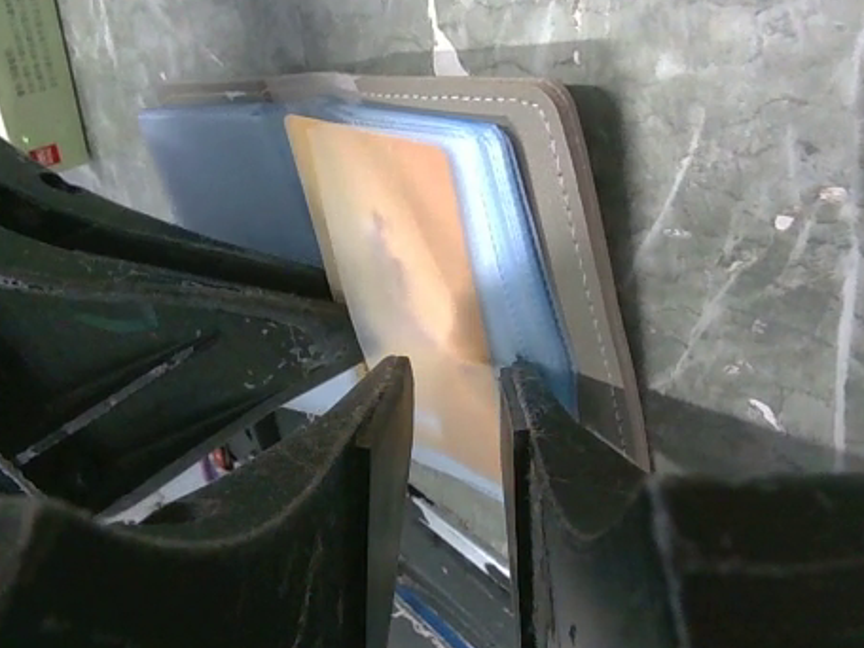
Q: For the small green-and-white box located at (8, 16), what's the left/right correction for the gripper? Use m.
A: 0.19 meters left
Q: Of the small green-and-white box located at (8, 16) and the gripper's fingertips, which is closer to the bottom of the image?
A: the gripper's fingertips
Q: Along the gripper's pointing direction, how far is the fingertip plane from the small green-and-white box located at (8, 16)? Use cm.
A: 19 centimeters
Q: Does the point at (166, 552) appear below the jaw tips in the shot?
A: yes
